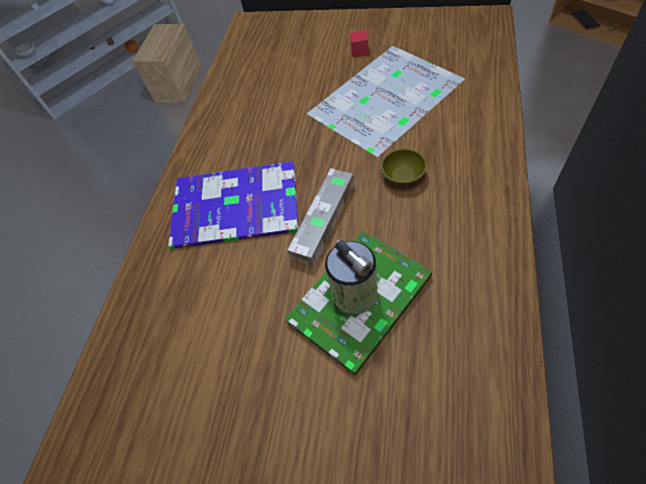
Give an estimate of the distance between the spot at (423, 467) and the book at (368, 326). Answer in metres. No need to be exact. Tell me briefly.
roughly 0.21 m
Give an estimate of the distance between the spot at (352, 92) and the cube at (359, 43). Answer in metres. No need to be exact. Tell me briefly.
roughly 0.14 m
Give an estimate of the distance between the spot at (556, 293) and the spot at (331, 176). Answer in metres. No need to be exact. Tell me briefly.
roughly 1.01 m
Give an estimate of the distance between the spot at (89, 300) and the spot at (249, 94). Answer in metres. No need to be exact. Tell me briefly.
roughly 1.09 m
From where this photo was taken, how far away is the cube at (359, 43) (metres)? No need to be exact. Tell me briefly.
Close to 1.06 m.
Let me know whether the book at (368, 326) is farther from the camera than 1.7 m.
no
